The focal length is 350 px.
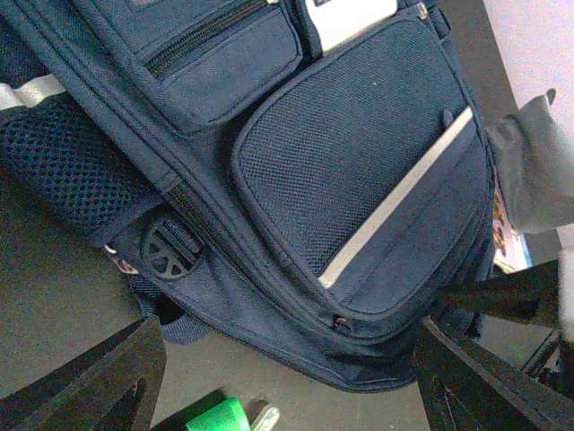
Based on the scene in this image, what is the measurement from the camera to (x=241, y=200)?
16.7 centimetres

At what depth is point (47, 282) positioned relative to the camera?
0.575ft

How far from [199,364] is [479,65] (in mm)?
625

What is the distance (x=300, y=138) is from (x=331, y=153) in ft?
0.07

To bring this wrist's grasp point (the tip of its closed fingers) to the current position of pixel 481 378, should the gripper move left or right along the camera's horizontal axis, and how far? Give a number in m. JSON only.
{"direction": "right", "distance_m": 0.035}

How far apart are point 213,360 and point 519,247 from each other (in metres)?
0.47

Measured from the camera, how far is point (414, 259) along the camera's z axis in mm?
239

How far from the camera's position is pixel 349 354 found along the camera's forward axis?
22.8 centimetres

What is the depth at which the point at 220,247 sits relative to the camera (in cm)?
16.8

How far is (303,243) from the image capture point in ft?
0.60

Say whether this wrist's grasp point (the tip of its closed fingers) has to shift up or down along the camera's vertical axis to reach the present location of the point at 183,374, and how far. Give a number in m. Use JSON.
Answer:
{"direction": "down", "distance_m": 0.058}

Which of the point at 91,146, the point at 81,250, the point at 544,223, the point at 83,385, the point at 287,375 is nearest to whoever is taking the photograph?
the point at 83,385

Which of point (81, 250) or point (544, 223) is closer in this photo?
point (81, 250)

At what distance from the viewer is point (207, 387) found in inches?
8.30

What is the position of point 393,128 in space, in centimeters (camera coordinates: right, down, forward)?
(6.8, -5.8, 22.5)

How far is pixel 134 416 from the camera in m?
0.08

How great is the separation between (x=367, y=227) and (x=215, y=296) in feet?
0.32

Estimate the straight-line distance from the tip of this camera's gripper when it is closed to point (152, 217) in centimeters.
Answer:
9.0

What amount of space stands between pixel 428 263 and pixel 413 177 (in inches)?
2.42

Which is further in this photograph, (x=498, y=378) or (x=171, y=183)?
(x=171, y=183)

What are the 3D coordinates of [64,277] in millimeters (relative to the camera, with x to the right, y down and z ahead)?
(-116, 30, 180)

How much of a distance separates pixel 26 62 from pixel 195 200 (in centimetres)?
8.1

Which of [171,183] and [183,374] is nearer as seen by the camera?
[171,183]

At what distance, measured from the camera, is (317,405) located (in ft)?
0.83

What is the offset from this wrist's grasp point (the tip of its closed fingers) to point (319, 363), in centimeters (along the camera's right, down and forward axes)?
(1.9, 5.6, 11.9)

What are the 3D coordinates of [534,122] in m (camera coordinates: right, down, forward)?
(0.333, -0.130, 0.470)

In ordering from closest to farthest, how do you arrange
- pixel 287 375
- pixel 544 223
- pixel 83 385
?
pixel 83 385 → pixel 287 375 → pixel 544 223
